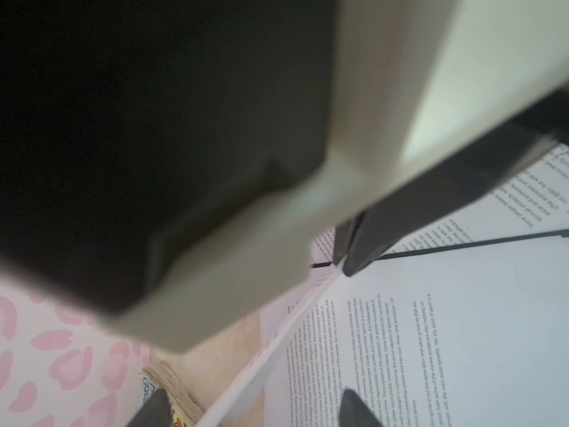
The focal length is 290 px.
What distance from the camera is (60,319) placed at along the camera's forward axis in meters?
0.424

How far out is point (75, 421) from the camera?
418mm

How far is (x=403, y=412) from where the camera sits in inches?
10.80

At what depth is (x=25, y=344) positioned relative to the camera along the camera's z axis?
1.258ft

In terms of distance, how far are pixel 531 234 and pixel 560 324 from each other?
6.3 centimetres

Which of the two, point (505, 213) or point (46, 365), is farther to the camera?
point (46, 365)

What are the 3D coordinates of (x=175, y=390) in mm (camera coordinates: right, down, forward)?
(-167, 251, 415)

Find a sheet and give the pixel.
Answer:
[252,379]

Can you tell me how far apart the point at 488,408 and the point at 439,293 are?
87 mm

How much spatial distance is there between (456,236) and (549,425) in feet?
0.457

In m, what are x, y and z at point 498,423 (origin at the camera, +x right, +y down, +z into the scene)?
(0.165, 0.154, 0.240)

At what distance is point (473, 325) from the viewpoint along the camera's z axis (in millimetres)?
260

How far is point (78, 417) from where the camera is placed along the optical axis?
0.422m

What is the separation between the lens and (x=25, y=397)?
1.226 feet

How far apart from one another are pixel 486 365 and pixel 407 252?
10.3cm

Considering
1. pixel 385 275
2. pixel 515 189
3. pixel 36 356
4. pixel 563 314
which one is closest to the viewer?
pixel 563 314

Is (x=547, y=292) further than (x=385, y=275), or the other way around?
(x=385, y=275)

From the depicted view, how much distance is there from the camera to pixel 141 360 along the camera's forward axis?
1.706ft
